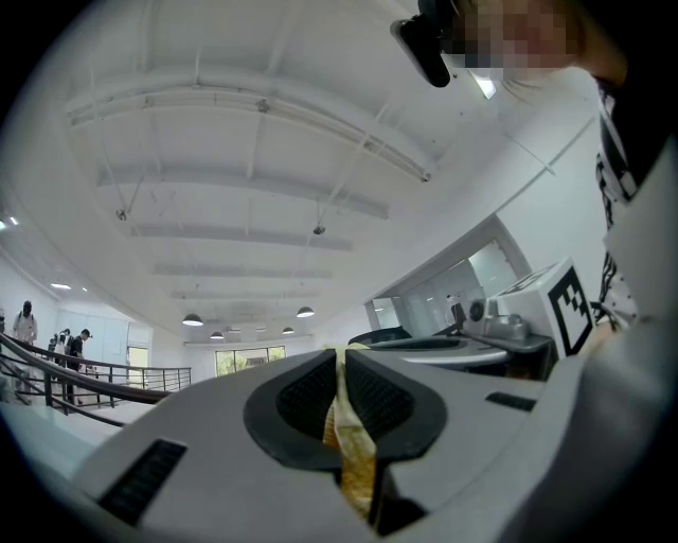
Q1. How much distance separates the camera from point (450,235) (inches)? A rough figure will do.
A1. 87

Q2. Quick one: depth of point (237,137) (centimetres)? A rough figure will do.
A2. 153

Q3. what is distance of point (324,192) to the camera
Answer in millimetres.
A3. 2735

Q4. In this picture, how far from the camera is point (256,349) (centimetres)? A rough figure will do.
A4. 591

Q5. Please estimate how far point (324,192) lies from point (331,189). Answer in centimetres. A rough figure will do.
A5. 13

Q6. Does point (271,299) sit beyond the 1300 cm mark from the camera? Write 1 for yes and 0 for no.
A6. 0

